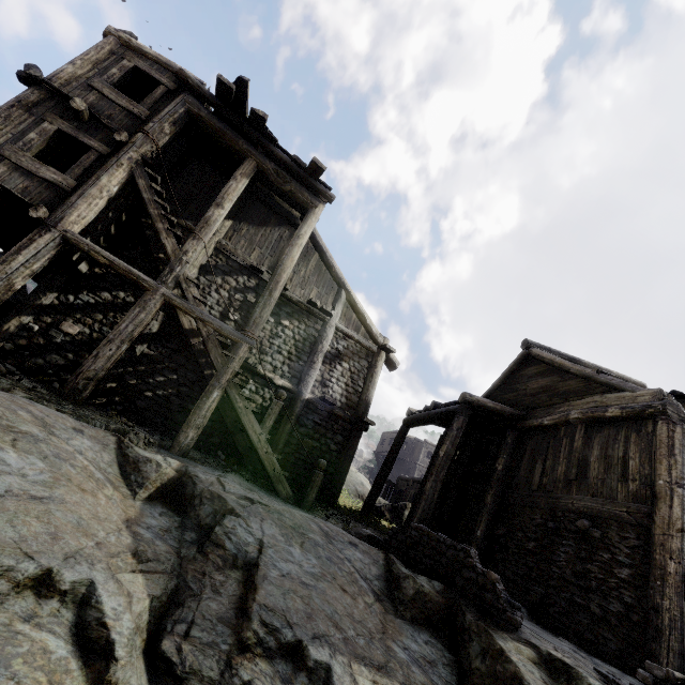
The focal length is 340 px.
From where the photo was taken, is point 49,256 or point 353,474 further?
point 353,474

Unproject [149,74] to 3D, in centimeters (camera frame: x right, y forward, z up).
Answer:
(-516, 915, 716)

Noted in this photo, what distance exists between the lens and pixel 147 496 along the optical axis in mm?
5699

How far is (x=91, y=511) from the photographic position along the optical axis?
4531 mm

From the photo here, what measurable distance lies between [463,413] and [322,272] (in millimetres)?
7202

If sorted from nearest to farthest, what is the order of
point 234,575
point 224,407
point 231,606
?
point 231,606 → point 234,575 → point 224,407

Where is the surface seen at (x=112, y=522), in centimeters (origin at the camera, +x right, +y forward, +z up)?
(-317, 472, -249)

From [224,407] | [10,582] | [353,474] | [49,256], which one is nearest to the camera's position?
[10,582]

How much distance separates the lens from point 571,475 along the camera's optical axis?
888cm

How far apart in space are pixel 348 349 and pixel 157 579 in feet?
30.0

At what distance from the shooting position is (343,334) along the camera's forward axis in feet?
42.2

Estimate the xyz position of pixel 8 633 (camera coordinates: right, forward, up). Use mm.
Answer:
(-3054, 3127, -2653)

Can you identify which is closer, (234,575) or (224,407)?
(234,575)

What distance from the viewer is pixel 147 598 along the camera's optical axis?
4242 mm

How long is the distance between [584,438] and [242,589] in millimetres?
9114

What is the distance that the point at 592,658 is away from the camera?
5.54 meters

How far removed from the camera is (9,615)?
321 cm

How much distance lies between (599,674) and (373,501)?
10.2 metres

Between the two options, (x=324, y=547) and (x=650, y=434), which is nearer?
(x=324, y=547)

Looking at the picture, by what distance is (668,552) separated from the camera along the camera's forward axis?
246 inches

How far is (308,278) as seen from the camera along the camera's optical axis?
497 inches

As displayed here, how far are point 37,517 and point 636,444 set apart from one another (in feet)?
35.9

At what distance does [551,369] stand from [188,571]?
11853mm
